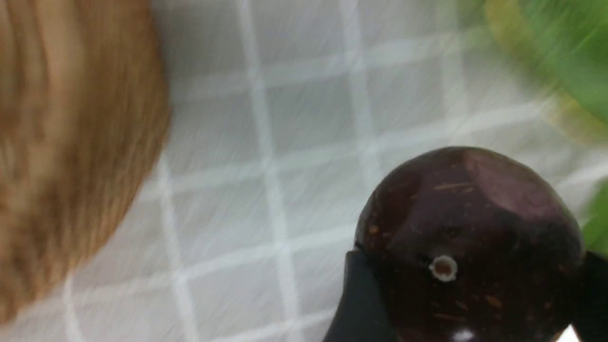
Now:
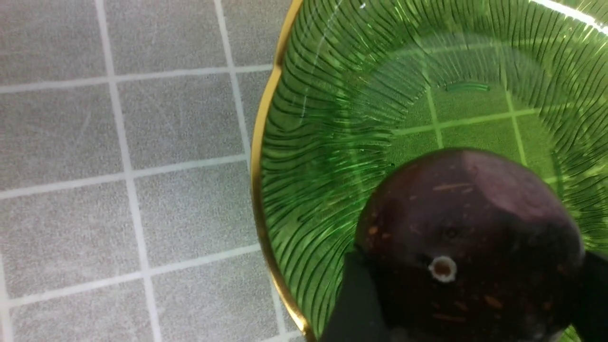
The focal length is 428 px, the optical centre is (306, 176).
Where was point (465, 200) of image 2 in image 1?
on the gripper
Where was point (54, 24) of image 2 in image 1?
out of view
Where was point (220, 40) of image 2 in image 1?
out of view
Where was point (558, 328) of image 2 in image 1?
on the gripper
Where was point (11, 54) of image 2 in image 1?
out of view
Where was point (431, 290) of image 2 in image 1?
on the gripper
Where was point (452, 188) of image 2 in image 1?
on the gripper
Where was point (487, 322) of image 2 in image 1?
on the gripper
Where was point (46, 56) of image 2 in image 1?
out of view
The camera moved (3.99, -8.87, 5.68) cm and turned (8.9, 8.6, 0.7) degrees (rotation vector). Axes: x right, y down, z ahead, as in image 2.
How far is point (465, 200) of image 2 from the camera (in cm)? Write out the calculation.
Match in image 1: it moves with the camera, so can't triangulate
Depth by eye ≈ 9.8 cm
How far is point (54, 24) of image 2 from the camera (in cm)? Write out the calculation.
Match in image 1: out of view, so can't triangulate
Depth by eye ≈ 16.6 cm
